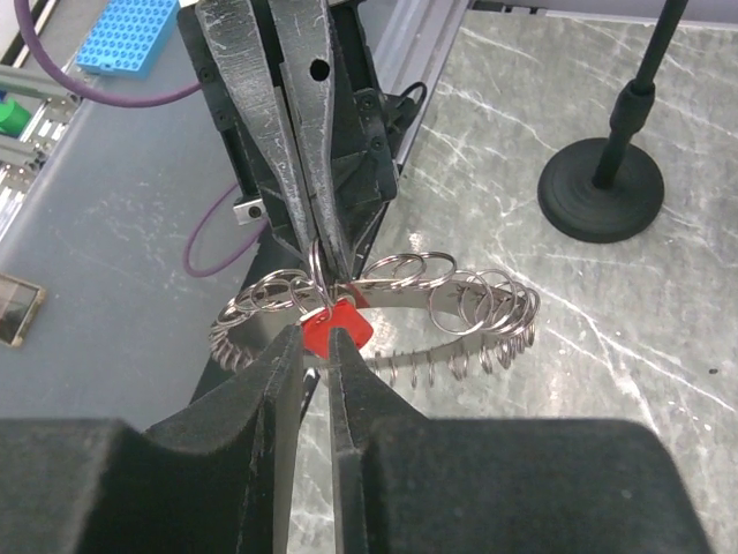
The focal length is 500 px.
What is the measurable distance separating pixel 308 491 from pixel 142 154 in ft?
1.564

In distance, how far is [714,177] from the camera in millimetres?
490

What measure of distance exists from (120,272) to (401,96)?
0.395 m

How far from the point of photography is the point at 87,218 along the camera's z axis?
0.628m

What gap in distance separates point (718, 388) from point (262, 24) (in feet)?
1.466

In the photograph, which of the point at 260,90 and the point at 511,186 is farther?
the point at 511,186

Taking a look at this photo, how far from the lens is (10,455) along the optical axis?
30mm

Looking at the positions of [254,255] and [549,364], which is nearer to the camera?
[549,364]

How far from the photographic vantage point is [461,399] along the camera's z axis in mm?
464

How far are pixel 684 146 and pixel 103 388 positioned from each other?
0.655 meters

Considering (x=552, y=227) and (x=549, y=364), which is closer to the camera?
(x=549, y=364)

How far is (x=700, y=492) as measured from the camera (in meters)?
0.406

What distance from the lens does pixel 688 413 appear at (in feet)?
1.397

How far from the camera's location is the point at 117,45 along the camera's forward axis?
707 mm

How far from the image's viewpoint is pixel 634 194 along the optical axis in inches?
18.97

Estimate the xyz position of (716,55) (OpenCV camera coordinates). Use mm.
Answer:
(354, -226, 533)

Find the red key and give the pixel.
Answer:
(349, 321)

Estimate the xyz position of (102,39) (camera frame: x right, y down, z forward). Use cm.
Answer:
(-40.2, -35.7, 71.8)
